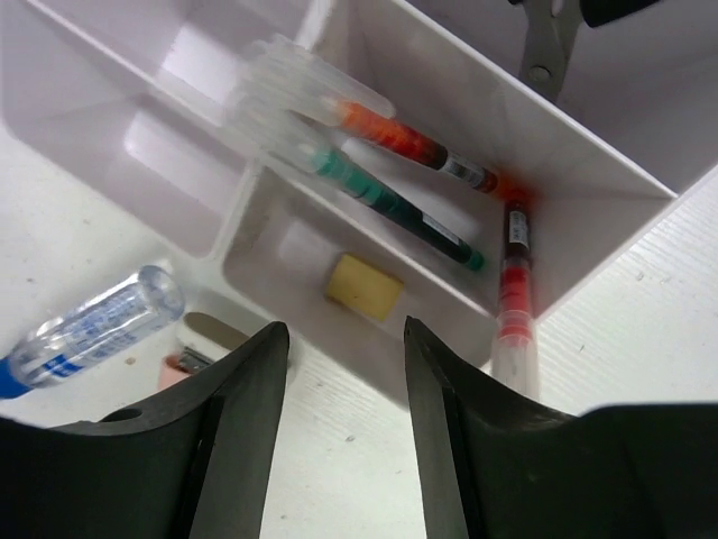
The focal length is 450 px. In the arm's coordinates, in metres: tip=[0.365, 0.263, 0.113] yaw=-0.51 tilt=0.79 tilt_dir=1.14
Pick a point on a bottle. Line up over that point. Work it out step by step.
Bottle: pixel (79, 339)
Spot straight below the gripper: (361, 301)
Error right in the picture ≈ -0.135 m
Error up in the picture ≈ -0.016 m
Picture right, in the arm's axes = (cos(yaw), sin(yaw)) = (cos(-0.51), sin(-0.51)) = (0.873, -0.488)
Picture up, in the arm's axes = (-sin(yaw), cos(yaw)) = (0.488, 0.873)
Move = error right · picture right + error up · picture up = -0.135 · (0.873, -0.488) + (-0.016) · (0.488, 0.873) = (-0.126, 0.052) m
Target = tip + move = (0.365, 0.263) + (-0.126, 0.052) = (0.239, 0.315) m
Length of the move = √((-0.126)² + 0.052²) = 0.136 m
Lined up before moving (within 0.02 m)? 0.136 ≥ 0.02, so no
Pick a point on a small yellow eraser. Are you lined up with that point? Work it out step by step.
Small yellow eraser: pixel (360, 286)
Spot straight below the gripper: (361, 301)
Error right in the picture ≈ -0.002 m
Error up in the picture ≈ 0.007 m
Picture right, in the arm's axes = (cos(yaw), sin(yaw)) = (cos(-0.51), sin(-0.51)) = (0.873, -0.488)
Picture up, in the arm's axes = (-sin(yaw), cos(yaw)) = (0.488, 0.873)
Move = error right · picture right + error up · picture up = -0.002 · (0.873, -0.488) + 0.007 · (0.488, 0.873) = (0.002, 0.007) m
Target = tip + move = (0.365, 0.263) + (0.002, 0.007) = (0.367, 0.270) m
Length of the move = √(0.002² + 0.007²) = 0.007 m
Lined up (within 0.02 m)? 0.007 < 0.02, so yes
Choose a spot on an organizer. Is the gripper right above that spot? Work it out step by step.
Organizer: pixel (118, 87)
Spot straight below the gripper: (361, 301)
Error right in the picture ≈ -0.108 m
Error up in the picture ≈ 0.099 m
Picture right, in the arm's axes = (cos(yaw), sin(yaw)) = (cos(-0.51), sin(-0.51)) = (0.873, -0.488)
Picture up, in the arm's axes = (-sin(yaw), cos(yaw)) = (0.488, 0.873)
Move = error right · picture right + error up · picture up = -0.108 · (0.873, -0.488) + 0.099 · (0.488, 0.873) = (-0.046, 0.139) m
Target = tip + move = (0.365, 0.263) + (-0.046, 0.139) = (0.319, 0.402) m
Length of the move = √((-0.046)² + 0.139²) = 0.146 m
Lined up (within 0.02 m)? 0.146 ≥ 0.02, so no
